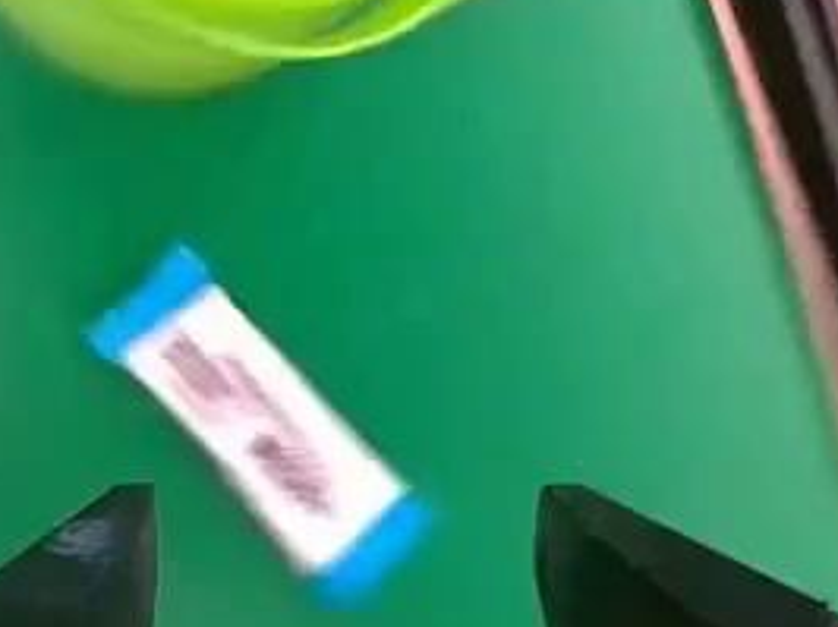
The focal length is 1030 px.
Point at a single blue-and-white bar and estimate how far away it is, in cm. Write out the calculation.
Location: (256, 423)
Edges: (136, 291), (392, 569)
Size in pixels = sqrt((392 - 136)^2 + (569 - 291)^2) = 378 px
Physical size: about 9.8 cm
Depth = focal length * physical size / size in pixels = 1030 * 9.8 / 378 = 26.7 cm
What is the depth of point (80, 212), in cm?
25.8
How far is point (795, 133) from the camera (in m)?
0.30
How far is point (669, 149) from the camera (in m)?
0.30
